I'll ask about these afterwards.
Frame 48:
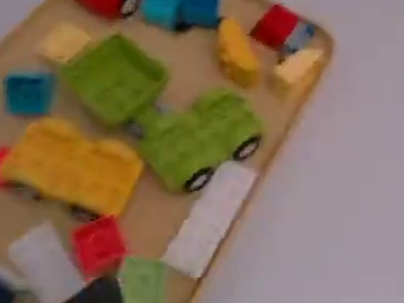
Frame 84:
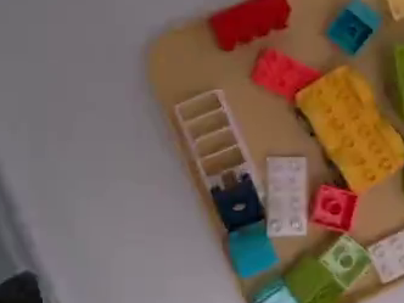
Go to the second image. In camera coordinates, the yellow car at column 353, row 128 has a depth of 38.2 centimeters.
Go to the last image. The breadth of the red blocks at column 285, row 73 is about 3.3 centimeters.
